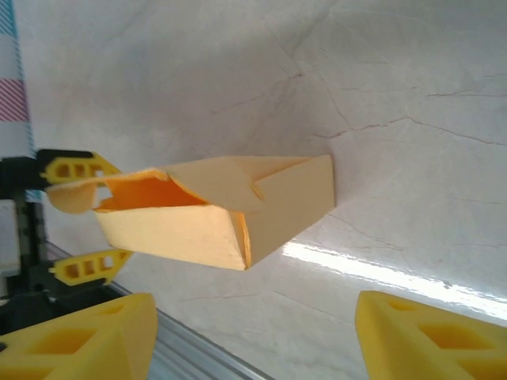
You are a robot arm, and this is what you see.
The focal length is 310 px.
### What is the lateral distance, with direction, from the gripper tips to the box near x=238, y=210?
Left by 0.7cm

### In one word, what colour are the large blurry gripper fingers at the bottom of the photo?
Yellow

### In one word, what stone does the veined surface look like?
Marble

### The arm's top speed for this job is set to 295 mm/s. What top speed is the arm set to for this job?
The arm's top speed is set to 295 mm/s.

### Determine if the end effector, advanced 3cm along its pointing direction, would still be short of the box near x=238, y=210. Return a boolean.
True

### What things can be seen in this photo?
An open paper box, black and yellow gripper parts, a metal rail and the edge of a patterned cloth are in view.

